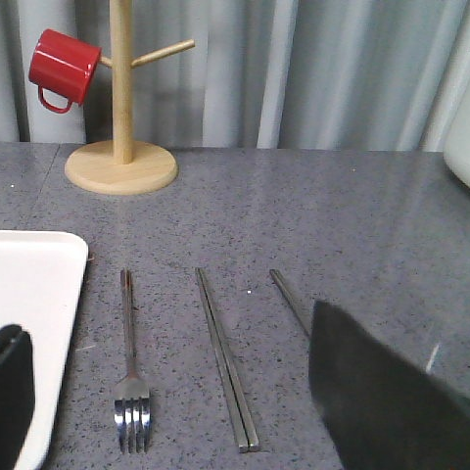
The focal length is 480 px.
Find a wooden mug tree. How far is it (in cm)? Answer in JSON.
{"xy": [121, 165], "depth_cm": 63.0}
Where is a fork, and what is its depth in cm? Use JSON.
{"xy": [132, 406], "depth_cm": 33.3}
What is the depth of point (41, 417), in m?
0.322
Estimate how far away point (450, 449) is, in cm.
6.4
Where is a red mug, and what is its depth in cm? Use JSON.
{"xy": [65, 61], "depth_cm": 55.4}
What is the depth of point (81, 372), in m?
0.359
